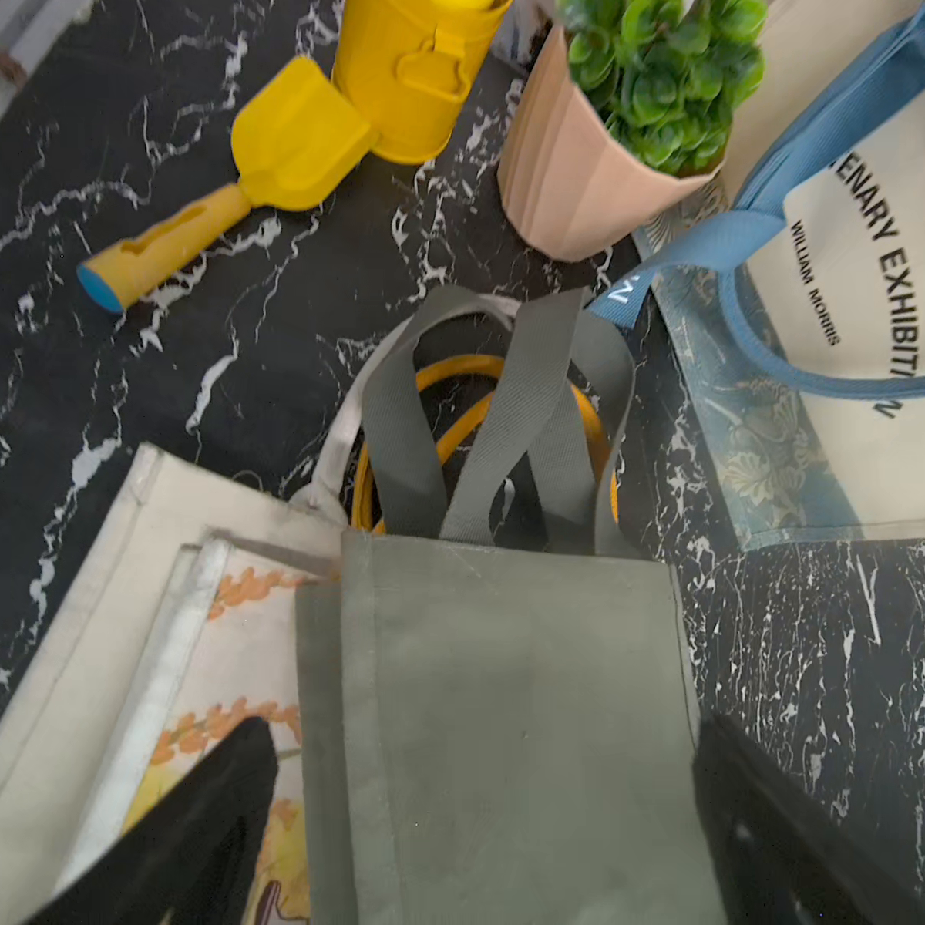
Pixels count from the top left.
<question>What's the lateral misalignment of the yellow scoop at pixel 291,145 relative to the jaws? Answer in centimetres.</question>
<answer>That's 12.4 cm left.</answer>
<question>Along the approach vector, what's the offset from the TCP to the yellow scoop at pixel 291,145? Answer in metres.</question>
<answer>It's 0.312 m.</answer>
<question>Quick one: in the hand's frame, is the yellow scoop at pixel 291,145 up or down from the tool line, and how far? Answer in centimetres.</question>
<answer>Move 10.2 cm up.</answer>
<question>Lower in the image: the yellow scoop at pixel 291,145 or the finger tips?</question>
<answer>In the image, the finger tips appear lower than the yellow scoop at pixel 291,145.</answer>
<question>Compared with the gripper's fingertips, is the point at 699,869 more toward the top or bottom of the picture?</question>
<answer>The point at 699,869 is closer to the bottom edge than the gripper's fingertips.</answer>
